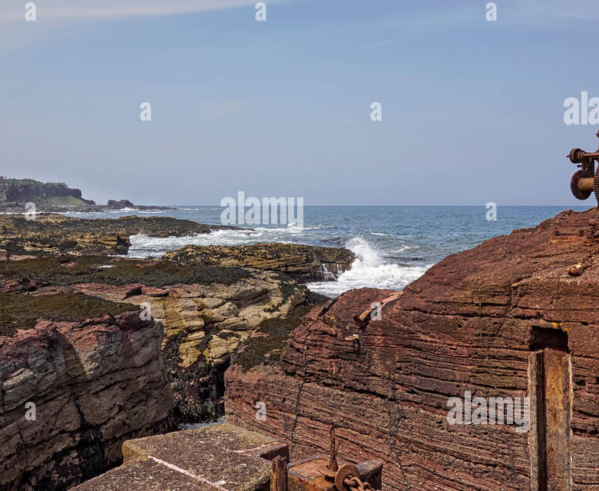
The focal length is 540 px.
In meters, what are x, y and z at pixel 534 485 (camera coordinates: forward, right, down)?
(8.80, 3.66, 3.77)

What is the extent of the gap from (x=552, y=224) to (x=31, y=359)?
43.9 feet

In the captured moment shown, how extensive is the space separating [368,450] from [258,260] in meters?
32.0

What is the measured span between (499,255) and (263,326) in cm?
1214

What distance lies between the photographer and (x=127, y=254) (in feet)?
180

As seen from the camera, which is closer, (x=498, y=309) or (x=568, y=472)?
(x=568, y=472)

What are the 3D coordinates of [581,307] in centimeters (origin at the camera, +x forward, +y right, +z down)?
(952, 473, 106)

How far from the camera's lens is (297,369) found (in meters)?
14.5

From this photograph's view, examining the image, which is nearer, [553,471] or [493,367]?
[553,471]

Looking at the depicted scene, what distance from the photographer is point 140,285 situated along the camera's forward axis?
26583 mm

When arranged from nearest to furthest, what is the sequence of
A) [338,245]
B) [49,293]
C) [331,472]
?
[331,472] < [49,293] < [338,245]

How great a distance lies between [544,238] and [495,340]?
3110 millimetres

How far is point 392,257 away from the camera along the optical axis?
5884cm

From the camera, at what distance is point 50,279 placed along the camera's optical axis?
2805cm

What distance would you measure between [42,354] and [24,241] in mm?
42895

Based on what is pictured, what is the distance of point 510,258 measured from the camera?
11.7 meters

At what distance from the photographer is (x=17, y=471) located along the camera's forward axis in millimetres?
12405

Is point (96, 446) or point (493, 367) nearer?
point (493, 367)

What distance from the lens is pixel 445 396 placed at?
37.4 ft

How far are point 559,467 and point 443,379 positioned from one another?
3.10 metres

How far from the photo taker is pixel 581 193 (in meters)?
10.7

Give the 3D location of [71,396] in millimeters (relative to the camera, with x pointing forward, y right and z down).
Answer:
(14410, -6252, 4142)

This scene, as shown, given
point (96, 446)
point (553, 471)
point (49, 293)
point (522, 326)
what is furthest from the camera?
point (49, 293)
